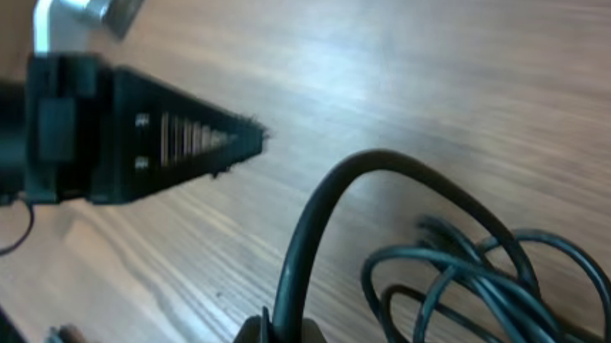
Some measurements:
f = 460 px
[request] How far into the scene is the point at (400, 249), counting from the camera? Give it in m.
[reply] Maybe 0.320 m.
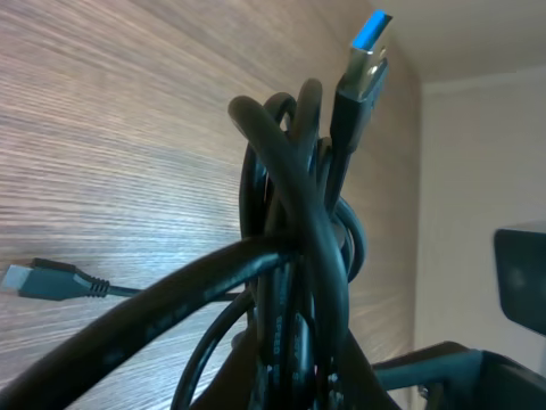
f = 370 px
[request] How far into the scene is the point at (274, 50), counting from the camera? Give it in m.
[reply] Maybe 0.387 m.
